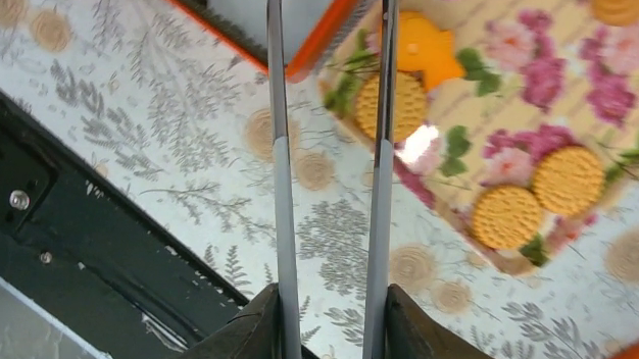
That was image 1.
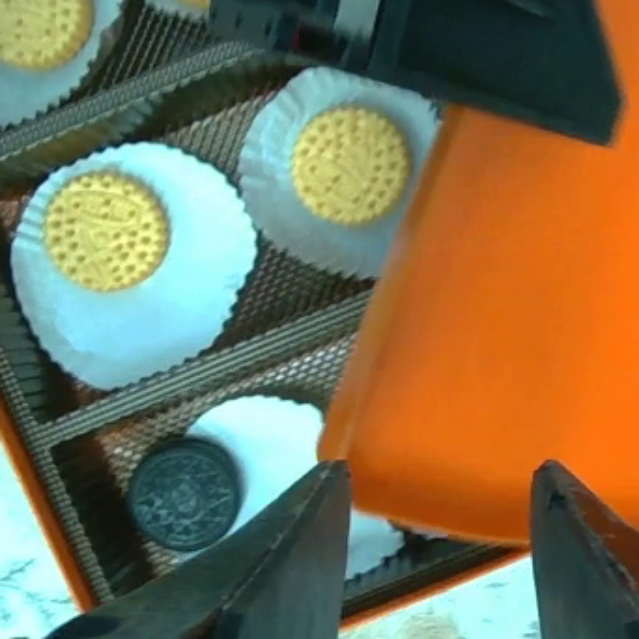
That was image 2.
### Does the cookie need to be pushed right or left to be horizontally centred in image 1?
Left

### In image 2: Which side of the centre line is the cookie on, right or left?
Left

